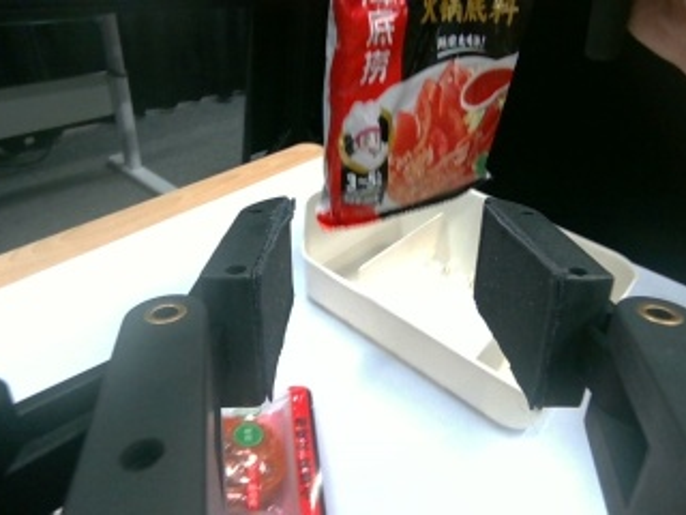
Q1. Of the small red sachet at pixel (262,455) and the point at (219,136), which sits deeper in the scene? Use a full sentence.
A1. Given the small red sachet at pixel (262,455) and the point at (219,136), the farther one from the lens is the point at (219,136).

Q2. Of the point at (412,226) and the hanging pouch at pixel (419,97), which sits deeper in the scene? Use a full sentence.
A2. Given the point at (412,226) and the hanging pouch at pixel (419,97), the farther one from the lens is the point at (412,226).

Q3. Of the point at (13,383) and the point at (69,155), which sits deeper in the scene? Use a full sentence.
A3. Given the point at (13,383) and the point at (69,155), the farther one from the lens is the point at (69,155).

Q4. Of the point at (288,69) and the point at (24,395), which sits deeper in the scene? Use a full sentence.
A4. Given the point at (288,69) and the point at (24,395), the farther one from the lens is the point at (288,69).

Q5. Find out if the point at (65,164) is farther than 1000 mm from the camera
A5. Yes.

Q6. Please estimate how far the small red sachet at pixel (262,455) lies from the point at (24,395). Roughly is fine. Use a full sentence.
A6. Going straight from the small red sachet at pixel (262,455) to the point at (24,395) covers 169 mm.

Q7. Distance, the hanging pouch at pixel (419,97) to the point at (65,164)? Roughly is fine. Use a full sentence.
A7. Going straight from the hanging pouch at pixel (419,97) to the point at (65,164) covers 2023 mm.

